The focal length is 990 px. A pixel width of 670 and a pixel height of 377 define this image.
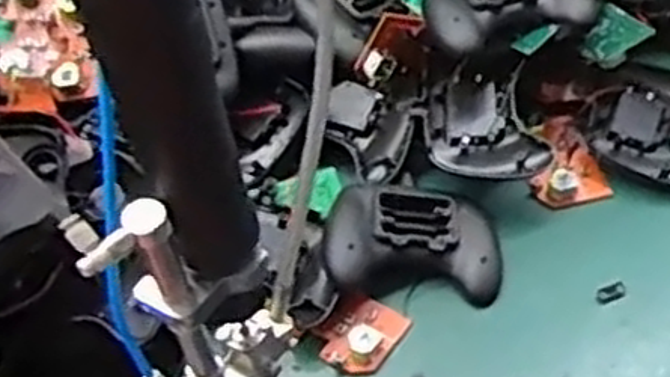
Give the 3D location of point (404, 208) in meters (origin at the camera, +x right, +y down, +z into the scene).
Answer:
(0.048, 0.014, 0.682)

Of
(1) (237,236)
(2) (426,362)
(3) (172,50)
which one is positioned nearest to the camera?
(3) (172,50)

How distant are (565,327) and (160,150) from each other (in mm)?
350

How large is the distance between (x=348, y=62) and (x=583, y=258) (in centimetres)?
21.8

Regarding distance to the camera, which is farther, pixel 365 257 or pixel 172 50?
pixel 365 257

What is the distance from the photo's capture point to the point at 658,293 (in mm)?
648

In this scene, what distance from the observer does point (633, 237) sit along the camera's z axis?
2.244ft

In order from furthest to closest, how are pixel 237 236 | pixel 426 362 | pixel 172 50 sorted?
pixel 426 362 → pixel 237 236 → pixel 172 50

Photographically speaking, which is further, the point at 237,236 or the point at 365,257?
the point at 365,257

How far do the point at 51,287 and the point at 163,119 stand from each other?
0.805 ft

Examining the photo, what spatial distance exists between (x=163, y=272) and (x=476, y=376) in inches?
10.97

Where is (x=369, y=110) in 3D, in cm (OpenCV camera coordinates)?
(2.7, -5.8, 74.8)

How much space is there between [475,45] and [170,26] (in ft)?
1.290

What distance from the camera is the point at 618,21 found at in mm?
762

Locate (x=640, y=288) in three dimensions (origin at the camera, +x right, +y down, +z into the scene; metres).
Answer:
(0.209, 0.068, 0.651)

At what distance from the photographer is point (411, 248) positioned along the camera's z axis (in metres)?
0.656

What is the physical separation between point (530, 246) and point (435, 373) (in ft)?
0.397

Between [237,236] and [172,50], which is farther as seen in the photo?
[237,236]

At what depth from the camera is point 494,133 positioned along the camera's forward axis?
0.705m

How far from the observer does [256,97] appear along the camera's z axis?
76.4cm

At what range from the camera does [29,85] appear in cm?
74.2

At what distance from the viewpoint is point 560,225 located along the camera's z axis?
2.278 feet

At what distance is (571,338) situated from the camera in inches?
24.59
